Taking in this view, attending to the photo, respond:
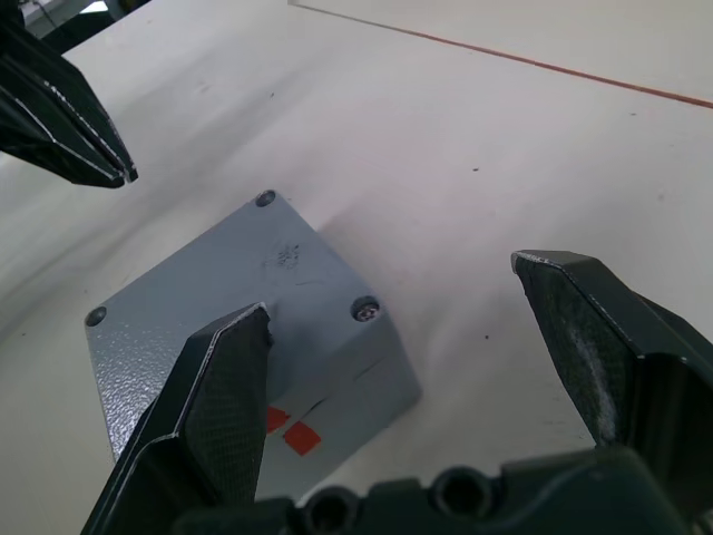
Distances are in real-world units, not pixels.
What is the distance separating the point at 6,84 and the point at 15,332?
0.396 feet

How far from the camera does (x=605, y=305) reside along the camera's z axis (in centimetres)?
6.9

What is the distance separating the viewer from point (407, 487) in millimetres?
60

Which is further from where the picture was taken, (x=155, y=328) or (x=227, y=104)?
(x=227, y=104)

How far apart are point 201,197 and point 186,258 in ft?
0.363

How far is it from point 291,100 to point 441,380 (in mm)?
189

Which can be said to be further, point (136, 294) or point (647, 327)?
point (136, 294)

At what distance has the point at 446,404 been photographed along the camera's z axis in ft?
0.427

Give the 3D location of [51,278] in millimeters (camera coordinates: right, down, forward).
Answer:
(-154, 7, 217)

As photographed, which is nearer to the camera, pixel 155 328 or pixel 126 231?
pixel 155 328

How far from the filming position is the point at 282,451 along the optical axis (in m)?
0.111

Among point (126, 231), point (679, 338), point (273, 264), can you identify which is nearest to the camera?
point (679, 338)

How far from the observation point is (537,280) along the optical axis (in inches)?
3.65

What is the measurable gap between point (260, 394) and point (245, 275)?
33 mm

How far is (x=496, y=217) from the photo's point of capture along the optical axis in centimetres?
17.1

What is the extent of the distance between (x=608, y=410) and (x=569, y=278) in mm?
23

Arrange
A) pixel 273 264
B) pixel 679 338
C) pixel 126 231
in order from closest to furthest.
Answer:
pixel 679 338, pixel 273 264, pixel 126 231

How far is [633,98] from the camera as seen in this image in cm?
19.7

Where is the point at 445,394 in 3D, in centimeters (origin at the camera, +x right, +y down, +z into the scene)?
(2.6, 3.9, 13.2)

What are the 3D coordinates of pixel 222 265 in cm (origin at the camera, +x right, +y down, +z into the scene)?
(-3.7, 0.0, 12.0)

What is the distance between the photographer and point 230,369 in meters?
0.081

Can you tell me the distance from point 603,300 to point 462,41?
0.233 metres

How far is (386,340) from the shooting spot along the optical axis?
0.109 metres
